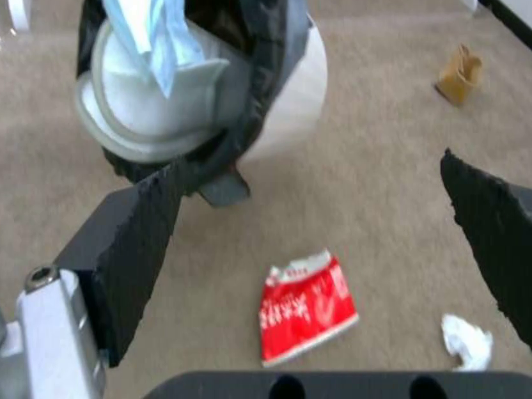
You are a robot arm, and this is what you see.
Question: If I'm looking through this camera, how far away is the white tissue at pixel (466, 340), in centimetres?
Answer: ~50.9 centimetres.

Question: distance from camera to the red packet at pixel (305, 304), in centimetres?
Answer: ~48.3 centimetres.

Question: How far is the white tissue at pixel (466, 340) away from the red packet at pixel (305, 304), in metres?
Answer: ~0.273 metres.

